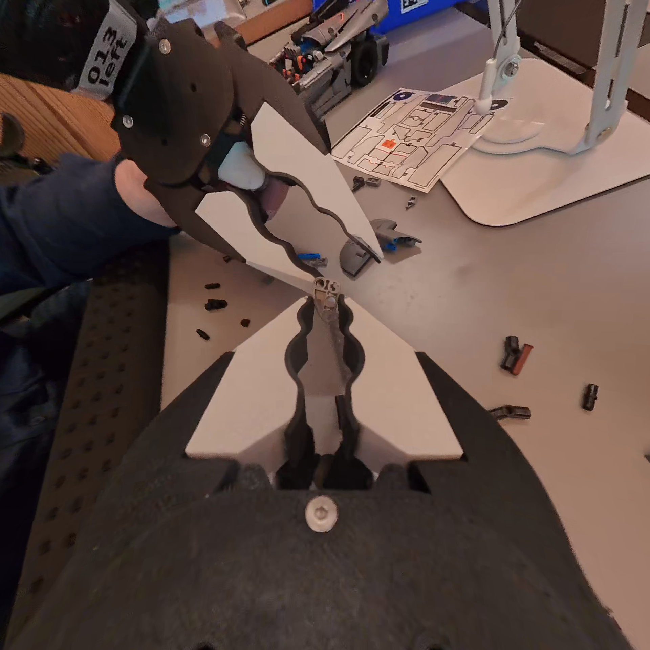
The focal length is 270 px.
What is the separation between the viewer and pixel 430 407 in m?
0.075

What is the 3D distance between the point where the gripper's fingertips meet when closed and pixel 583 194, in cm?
24.8

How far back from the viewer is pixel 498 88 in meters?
0.306

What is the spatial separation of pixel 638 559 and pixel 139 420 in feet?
1.098

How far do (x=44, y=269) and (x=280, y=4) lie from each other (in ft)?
2.175

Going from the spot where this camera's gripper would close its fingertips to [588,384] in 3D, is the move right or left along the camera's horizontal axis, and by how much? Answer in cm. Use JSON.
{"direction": "right", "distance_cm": 16.7}

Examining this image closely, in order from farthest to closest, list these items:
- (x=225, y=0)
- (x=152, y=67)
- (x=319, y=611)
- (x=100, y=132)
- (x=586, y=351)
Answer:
1. (x=100, y=132)
2. (x=225, y=0)
3. (x=586, y=351)
4. (x=152, y=67)
5. (x=319, y=611)

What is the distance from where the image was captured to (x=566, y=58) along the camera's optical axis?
31.2 cm

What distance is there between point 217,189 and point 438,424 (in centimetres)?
17.3

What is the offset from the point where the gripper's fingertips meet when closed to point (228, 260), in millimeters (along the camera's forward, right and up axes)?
(161, -112, 59)

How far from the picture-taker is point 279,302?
27.0 cm

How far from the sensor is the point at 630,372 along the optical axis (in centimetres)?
17.0

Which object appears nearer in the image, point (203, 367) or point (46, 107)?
point (203, 367)

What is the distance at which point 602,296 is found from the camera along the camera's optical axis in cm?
19.4

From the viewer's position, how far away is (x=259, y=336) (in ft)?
0.330

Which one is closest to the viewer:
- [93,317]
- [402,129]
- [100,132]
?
[93,317]

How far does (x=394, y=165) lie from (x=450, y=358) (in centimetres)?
22.9

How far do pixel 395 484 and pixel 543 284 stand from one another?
0.224m

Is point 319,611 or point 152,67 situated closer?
point 319,611

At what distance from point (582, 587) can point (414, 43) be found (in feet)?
1.982

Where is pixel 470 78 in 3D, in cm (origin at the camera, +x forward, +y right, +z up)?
(34.0, 18.1, 30.7)

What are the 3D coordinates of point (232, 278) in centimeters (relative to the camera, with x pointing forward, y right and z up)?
(30.2, -10.3, 5.2)

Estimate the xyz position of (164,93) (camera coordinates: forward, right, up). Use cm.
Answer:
(14.1, -8.3, 11.9)

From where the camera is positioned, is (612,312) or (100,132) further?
(100,132)

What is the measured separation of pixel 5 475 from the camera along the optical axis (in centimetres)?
26.9

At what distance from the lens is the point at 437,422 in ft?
0.231

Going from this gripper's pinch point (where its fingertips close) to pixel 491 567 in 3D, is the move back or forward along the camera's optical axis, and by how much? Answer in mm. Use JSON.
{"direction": "back", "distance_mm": 109}
